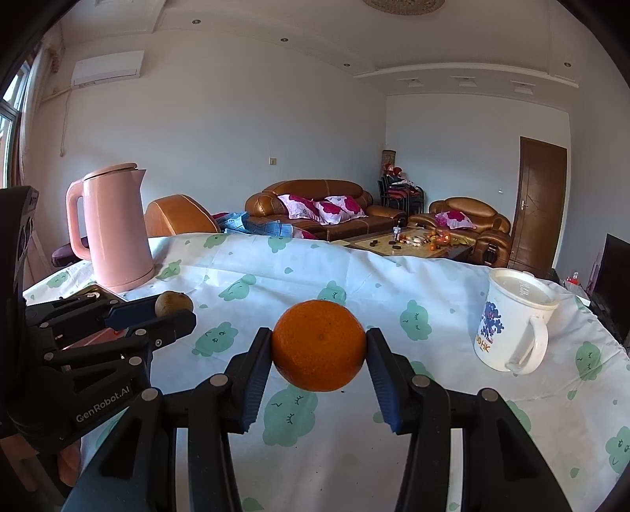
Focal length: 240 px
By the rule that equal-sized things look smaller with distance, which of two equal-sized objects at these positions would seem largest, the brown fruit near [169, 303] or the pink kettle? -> The brown fruit.
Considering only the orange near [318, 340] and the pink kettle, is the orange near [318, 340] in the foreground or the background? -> The foreground.
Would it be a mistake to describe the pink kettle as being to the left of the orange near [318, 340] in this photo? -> No.
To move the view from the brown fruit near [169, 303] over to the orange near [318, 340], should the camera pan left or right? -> Right.
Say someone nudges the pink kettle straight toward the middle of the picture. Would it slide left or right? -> Right.
